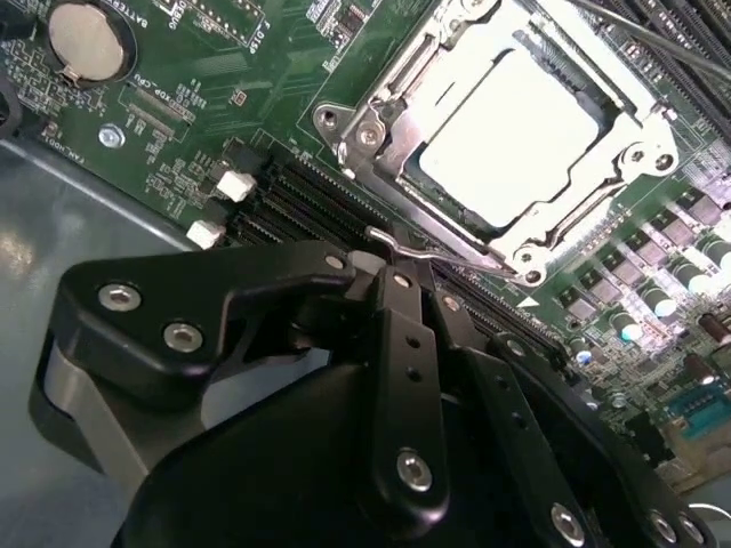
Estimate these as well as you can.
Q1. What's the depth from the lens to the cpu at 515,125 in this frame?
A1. 13.5 cm

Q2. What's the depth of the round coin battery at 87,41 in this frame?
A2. 12.6 cm

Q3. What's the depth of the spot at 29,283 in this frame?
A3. 17.2 cm

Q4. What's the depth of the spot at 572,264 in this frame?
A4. 17.1 cm

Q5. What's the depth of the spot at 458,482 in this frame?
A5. 7.2 cm

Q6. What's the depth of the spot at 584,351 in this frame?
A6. 18.3 cm

